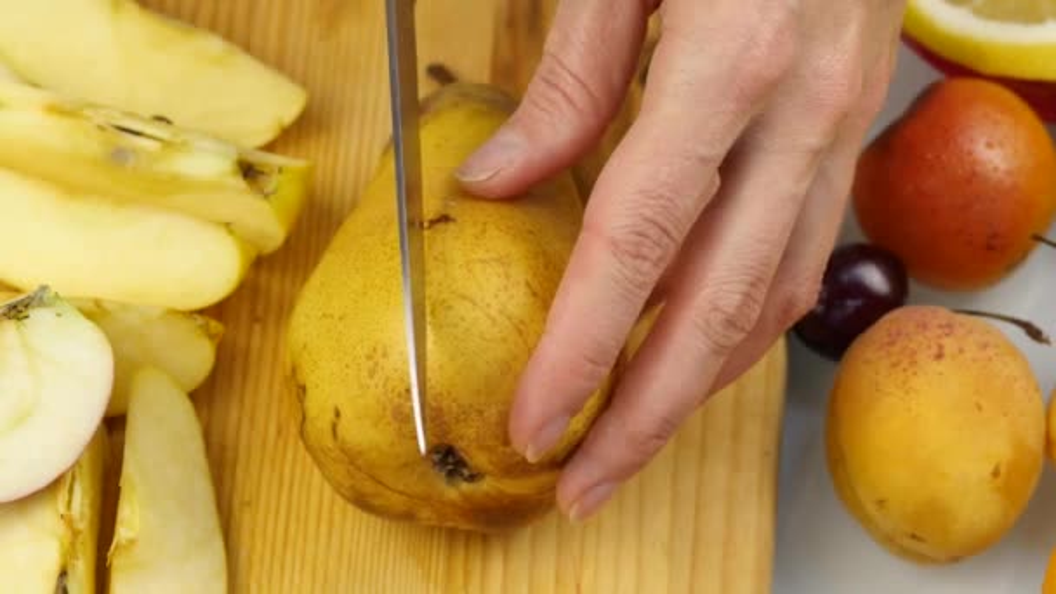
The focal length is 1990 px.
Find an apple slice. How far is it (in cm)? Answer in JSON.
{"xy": [155, 344], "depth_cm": 41.2}
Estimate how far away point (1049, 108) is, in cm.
48.0
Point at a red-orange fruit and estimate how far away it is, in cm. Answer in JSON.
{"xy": [959, 184], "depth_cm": 44.5}
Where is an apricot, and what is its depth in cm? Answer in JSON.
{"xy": [935, 433], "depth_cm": 40.6}
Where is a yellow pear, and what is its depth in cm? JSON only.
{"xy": [462, 337], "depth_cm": 37.1}
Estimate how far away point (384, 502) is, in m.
0.390
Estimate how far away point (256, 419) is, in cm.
42.6
